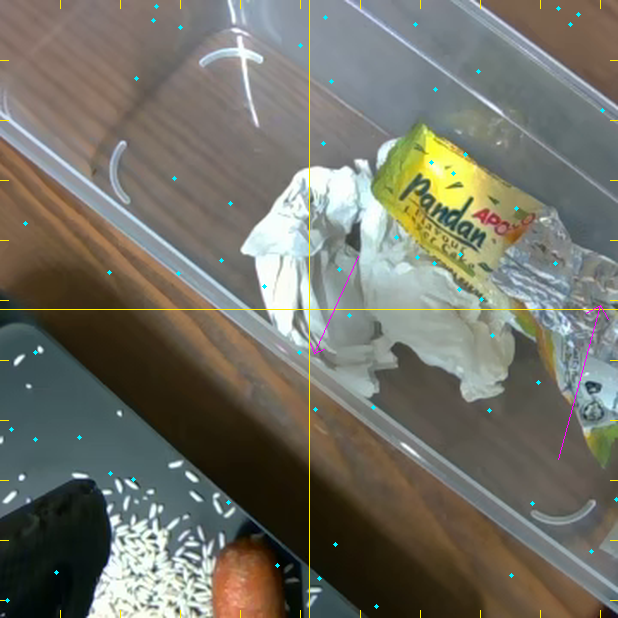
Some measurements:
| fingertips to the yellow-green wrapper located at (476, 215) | 17 centimetres. |
